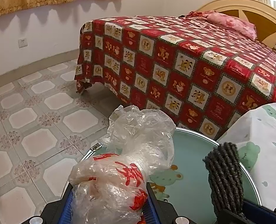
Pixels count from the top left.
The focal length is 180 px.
In this image, the green trash bin at 190,161 is behind point 164,123 by roughly 0.113 metres.
The segment joining the green trash bin at 190,161 and point 5,10 has a length of 1.645 metres.
Seen from the camera, the red checked cover at 196,67 lies at a depth of 0.640 metres.
The Euclidean distance from the red checked cover at 196,67 to point 183,154 measures 0.480 metres.
